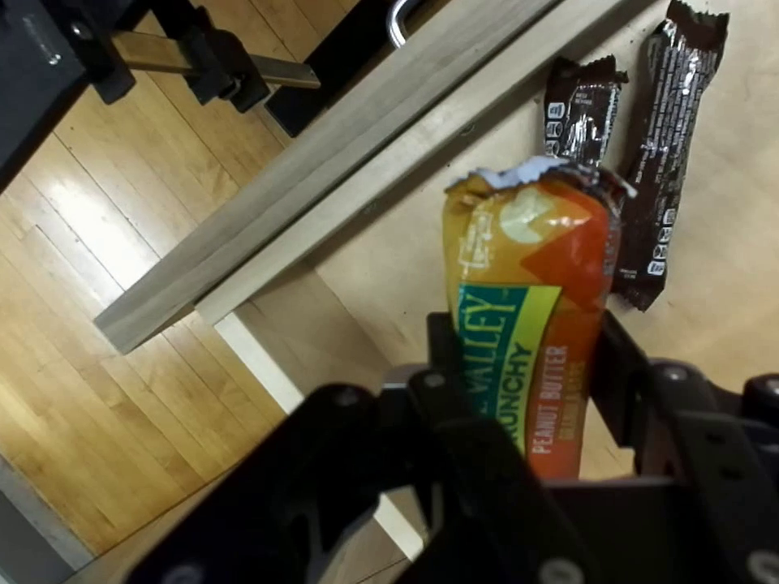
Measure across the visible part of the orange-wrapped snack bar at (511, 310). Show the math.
Actual size: about 3.8 cm
Opposite edges: (448, 298), (600, 328)
Size in the image = sqrt((600 - 448)^2 + (328 - 298)^2) = 155 px
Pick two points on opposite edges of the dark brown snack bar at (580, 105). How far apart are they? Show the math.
Actual size: about 3.3 cm
Opposite edges: (545, 96), (615, 115)
Size in the image = sqrt((615 - 545)^2 + (115 - 96)^2) = 73 px
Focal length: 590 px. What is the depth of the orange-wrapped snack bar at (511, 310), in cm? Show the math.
Depth = focal length * actual size / size in the image = 590 * 3.8 / 155 = 14.5 cm
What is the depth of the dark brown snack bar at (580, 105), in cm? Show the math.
Depth = focal length * actual size / size in the image = 590 * 3.3 / 73 = 26.7 cm
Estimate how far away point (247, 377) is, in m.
1.221
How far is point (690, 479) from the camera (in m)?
0.086
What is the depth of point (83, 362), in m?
1.291
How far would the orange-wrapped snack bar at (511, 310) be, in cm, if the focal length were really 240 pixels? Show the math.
Depth = focal length * actual size / size in the image = 240 * 3.8 / 155 = 5.9 cm
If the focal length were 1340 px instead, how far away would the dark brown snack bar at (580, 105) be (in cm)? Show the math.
Depth = focal length * actual size / size in the image = 1340 * 3.3 / 73 = 60.6 cm
